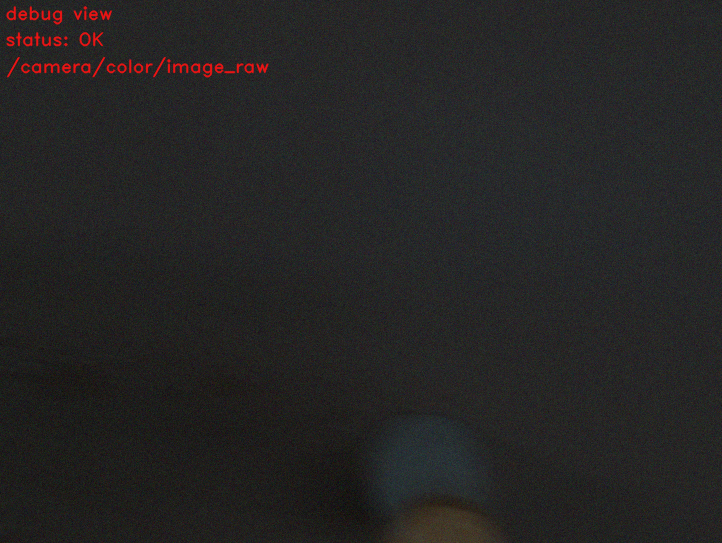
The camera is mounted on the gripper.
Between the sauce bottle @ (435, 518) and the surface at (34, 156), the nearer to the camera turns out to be the sauce bottle @ (435, 518).
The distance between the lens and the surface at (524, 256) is 57 cm.
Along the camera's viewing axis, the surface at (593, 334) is 58 cm out.
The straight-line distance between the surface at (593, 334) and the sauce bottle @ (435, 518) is 20 cm.
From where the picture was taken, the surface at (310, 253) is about 58 cm away.
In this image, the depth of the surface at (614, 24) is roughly 56 cm.
